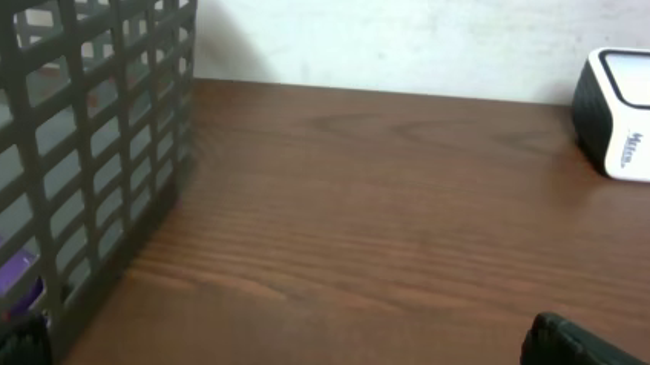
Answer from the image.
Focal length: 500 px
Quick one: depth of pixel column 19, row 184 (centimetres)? about 19.5 cm
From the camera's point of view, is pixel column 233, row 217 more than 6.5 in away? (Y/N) Y
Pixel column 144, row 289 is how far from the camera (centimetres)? about 31.2 cm
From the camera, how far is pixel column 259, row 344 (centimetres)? about 28.7 cm
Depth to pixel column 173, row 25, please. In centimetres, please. about 31.1 cm
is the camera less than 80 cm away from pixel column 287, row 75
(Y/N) Y
